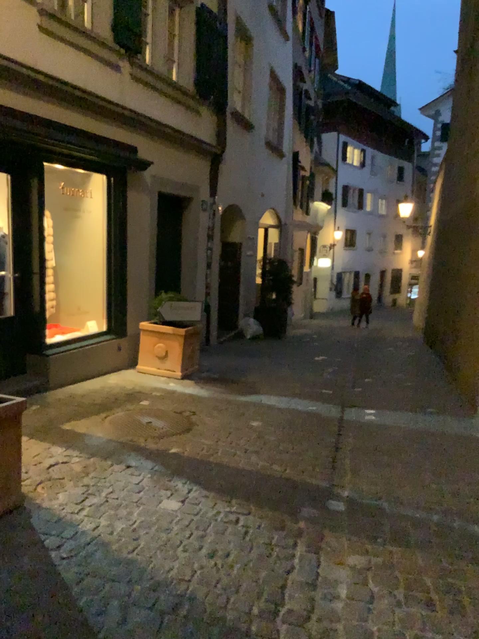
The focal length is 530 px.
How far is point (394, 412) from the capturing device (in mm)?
4887

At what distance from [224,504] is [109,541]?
27.6 inches

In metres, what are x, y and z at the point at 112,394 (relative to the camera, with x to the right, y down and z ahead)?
(-1.15, 0.74, 4.84)

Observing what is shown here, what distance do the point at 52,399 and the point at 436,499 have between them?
3118 mm

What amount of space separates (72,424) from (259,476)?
1.53 metres

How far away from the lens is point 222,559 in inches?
93.1

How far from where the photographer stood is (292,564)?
2.37 metres

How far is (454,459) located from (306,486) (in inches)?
49.2

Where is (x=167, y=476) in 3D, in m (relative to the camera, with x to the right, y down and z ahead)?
(-0.43, 0.98, 3.19)

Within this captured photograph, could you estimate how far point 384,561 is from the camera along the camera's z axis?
7.93 feet

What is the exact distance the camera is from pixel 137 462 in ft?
11.0

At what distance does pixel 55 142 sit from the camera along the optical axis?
4.64 meters

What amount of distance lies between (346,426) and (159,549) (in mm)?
2373

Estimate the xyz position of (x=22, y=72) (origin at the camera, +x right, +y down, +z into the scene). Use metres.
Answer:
(-1.74, -1.93, 4.30)

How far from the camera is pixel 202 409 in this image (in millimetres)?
4633

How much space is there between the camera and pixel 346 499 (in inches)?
121

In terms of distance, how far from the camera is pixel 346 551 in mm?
2492

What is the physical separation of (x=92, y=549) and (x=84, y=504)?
1.41 feet
